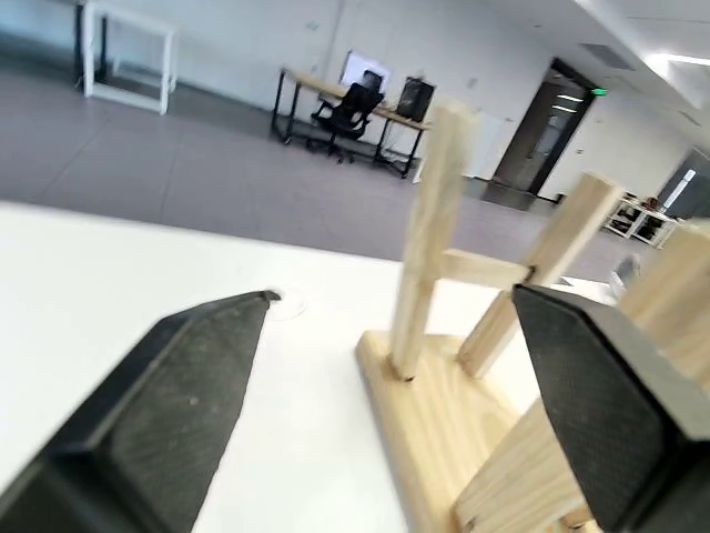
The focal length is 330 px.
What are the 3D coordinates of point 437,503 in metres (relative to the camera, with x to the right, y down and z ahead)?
(0.044, 0.143, 0.219)

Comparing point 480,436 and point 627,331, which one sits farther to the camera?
point 480,436

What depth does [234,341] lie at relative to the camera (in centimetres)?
8.1

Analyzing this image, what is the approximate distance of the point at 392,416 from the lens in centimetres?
27.1

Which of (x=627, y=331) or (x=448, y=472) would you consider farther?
(x=448, y=472)

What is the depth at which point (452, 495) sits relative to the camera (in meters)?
0.227

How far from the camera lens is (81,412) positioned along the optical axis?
0.158 feet

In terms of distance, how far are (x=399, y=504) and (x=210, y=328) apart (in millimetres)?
226

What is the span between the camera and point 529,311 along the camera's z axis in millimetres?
90

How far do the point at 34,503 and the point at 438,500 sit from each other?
0.759ft

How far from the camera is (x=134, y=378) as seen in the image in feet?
0.174

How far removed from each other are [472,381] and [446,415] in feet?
0.223

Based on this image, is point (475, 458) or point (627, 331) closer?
point (627, 331)

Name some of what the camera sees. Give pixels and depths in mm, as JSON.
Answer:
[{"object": "stool", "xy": [486, 338], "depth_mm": 328}]

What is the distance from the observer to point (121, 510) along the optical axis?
0.159 feet

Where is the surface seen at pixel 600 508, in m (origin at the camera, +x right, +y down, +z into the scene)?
(0.042, 0.040, 0.060)

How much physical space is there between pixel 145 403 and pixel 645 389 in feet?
0.256

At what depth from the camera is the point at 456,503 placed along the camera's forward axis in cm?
22.0
